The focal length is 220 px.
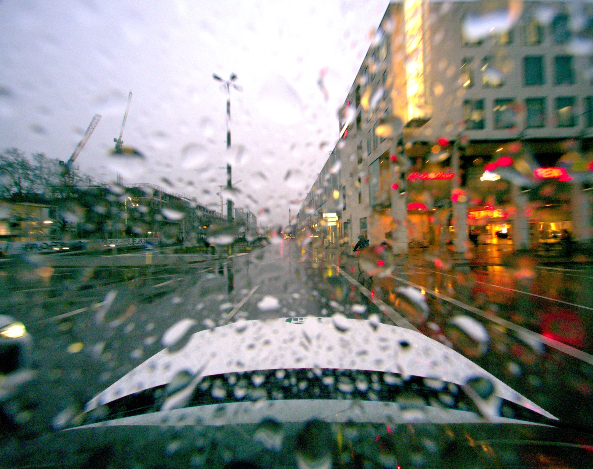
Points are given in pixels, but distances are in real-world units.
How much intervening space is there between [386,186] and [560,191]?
17012mm

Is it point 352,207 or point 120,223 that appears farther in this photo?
point 352,207

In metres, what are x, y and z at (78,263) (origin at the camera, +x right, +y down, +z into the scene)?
(-10.73, 1.42, 10.72)

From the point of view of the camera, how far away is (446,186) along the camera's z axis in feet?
71.7

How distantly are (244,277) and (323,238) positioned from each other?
73.0ft

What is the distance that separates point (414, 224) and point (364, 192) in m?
6.50

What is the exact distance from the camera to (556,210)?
23.5 metres

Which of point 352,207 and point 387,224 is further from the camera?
point 352,207

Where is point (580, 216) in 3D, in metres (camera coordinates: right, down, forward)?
(23.33, -1.33, 18.50)

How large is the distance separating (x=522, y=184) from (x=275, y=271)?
72.6 ft

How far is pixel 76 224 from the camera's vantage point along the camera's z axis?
235ft

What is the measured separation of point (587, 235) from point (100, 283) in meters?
34.8

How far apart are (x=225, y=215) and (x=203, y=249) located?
28.4 feet

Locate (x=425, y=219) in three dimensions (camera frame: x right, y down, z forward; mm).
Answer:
(14078, -1484, 25068)

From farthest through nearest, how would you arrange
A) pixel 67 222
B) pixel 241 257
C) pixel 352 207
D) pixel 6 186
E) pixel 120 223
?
pixel 67 222
pixel 352 207
pixel 6 186
pixel 241 257
pixel 120 223

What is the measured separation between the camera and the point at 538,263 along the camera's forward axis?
460 inches

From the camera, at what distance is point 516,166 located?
1863 centimetres

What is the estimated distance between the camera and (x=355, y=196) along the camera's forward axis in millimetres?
28967

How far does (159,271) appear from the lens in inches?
494

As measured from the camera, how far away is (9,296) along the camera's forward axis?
18.5 metres

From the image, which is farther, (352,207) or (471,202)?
(352,207)

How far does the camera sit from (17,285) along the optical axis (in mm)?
18908

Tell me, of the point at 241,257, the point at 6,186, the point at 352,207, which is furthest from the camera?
the point at 352,207
